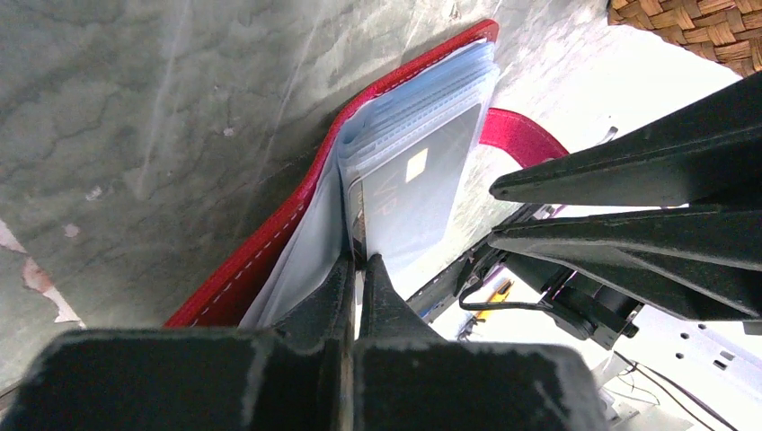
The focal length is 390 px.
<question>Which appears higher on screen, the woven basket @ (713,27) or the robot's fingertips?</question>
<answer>the woven basket @ (713,27)</answer>
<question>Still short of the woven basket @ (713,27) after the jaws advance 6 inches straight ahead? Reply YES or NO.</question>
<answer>NO</answer>
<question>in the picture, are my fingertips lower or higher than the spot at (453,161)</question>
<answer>lower</answer>
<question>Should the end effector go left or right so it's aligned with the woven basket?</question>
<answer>right</answer>
